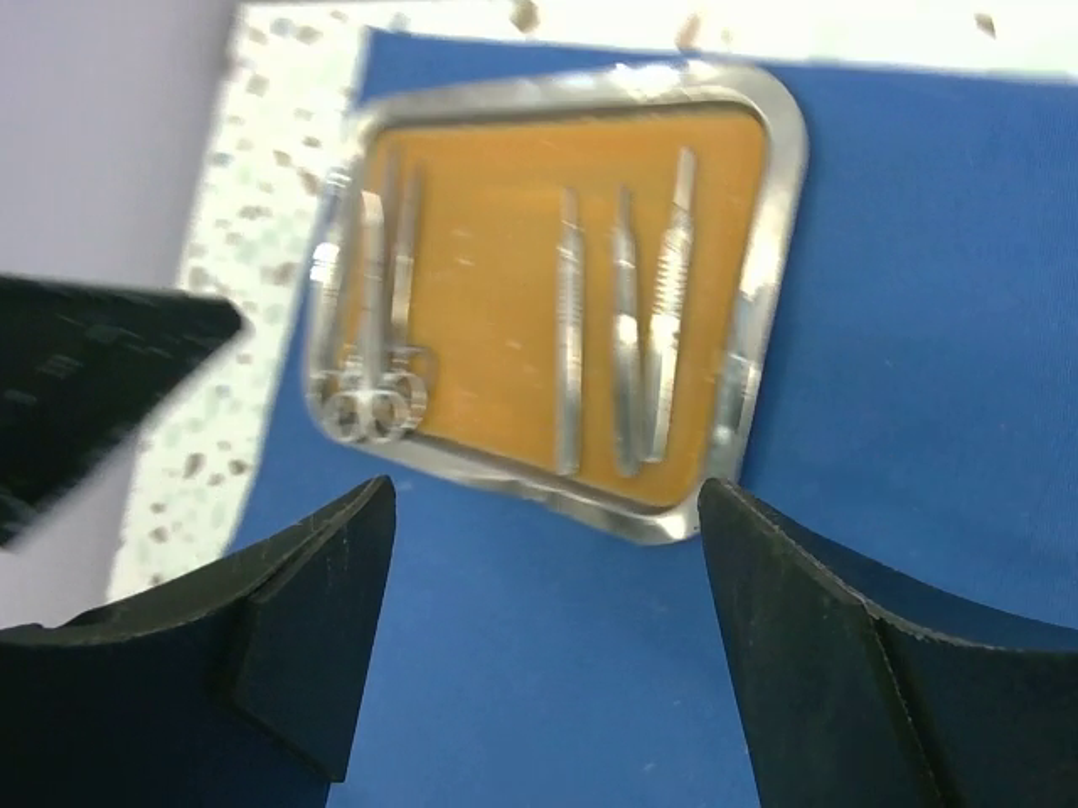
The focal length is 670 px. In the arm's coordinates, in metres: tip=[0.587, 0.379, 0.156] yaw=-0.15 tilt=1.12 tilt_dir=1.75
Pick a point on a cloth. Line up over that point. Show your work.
Cloth: pixel (548, 669)
Spot straight below the gripper: (728, 501)
Error right in the picture ≈ -0.085 m
Error up in the picture ≈ -0.073 m
Picture right, in the arm's axes = (cos(yaw), sin(yaw)) = (cos(-0.15), sin(-0.15)) = (0.989, -0.149)
Picture up, in the arm's axes = (-sin(yaw), cos(yaw)) = (0.149, 0.989)
Move = error right × picture right + error up × picture up = -0.085 × (0.989, -0.149) + (-0.073) × (0.149, 0.989) = (-0.095, -0.060) m
New position = tip + move = (0.587, 0.379) + (-0.095, -0.060) = (0.492, 0.319) m
Length of the move = √((-0.095)² + (-0.060)²) = 0.112 m
Lined up already (within 0.02 m)? 0.112 ≥ 0.02, so no
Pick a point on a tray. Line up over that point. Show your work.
Tray: pixel (499, 147)
Spot straight below the gripper: (728, 501)
Error right in the picture ≈ -0.100 m
Error up in the picture ≈ 0.167 m
Picture right, in the arm's axes = (cos(yaw), sin(yaw)) = (cos(-0.15), sin(-0.15)) = (0.989, -0.149)
Picture up, in the arm's axes = (-sin(yaw), cos(yaw)) = (0.149, 0.989)
Move = error right × picture right + error up × picture up = -0.100 × (0.989, -0.149) + 0.167 × (0.149, 0.989) = (-0.074, 0.180) m
New position = tip + move = (0.587, 0.379) + (-0.074, 0.180) = (0.513, 0.559) m
Length of the move = √((-0.074)² + 0.180²) = 0.195 m
Lined up already (within 0.02 m)? 0.195 ≥ 0.02, so no
